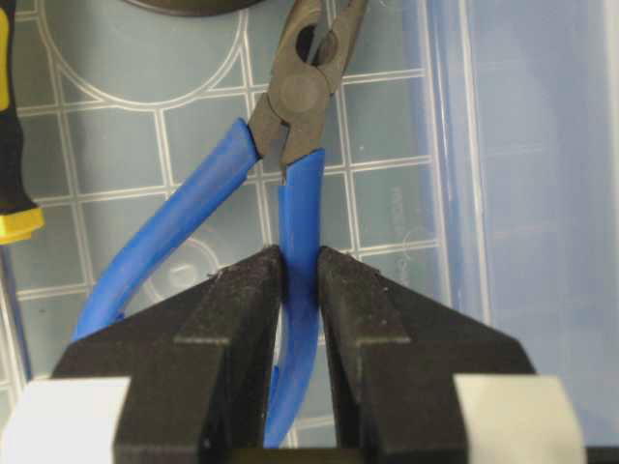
pixel of the nipper: x=300, y=106
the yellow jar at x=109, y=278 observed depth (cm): Can't see any yellow jar.
depth at the spot at pixel x=481, y=436 (cm): 7.8
